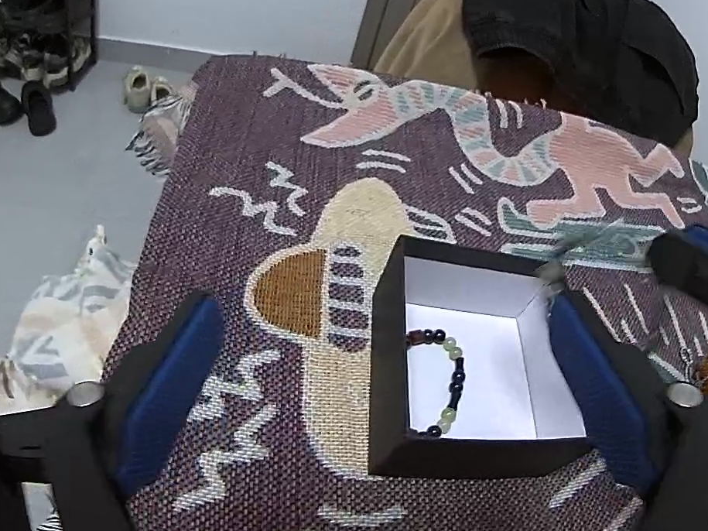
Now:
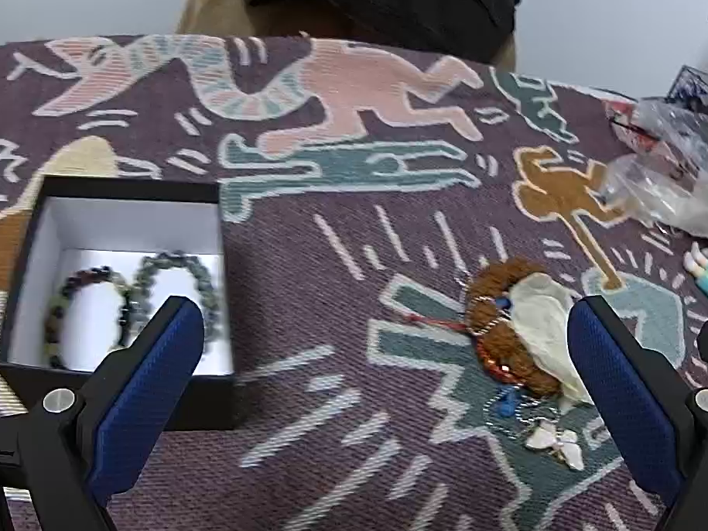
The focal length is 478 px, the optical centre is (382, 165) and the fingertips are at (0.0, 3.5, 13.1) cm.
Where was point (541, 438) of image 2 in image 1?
out of view
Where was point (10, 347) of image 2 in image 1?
[408, 414]
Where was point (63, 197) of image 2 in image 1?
[415, 258]
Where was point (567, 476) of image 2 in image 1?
out of view
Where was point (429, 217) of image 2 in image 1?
[660, 299]
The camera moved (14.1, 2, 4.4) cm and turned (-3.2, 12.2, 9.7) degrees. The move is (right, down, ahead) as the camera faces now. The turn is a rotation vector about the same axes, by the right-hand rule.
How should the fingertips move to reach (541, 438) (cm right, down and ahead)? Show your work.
In image 1: out of view, so can't triangulate
Depth ≈ 22.4 cm
Right of the camera ≈ 8.9 cm
Down from the camera ≈ 15.2 cm
From the fingertips = (right, down, depth) - fingertips = (8.9, 15.2, 22.4) - (0.0, 3.5, 13.1) = (8.9, 11.7, 9.3) cm
Between the fingers? no
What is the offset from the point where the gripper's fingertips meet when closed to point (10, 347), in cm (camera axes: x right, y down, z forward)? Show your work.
In image 1: (408, 414)
Lens distortion: too large to triangulate
Depth ≈ 14.4 cm
Right of the camera ≈ -15.6 cm
Down from the camera ≈ 7.6 cm
From the fingertips = (right, down, depth) - fingertips = (-15.6, 7.6, 14.4) - (0.0, 3.5, 13.1) = (-15.6, 4.1, 1.3) cm
Between the fingers? no
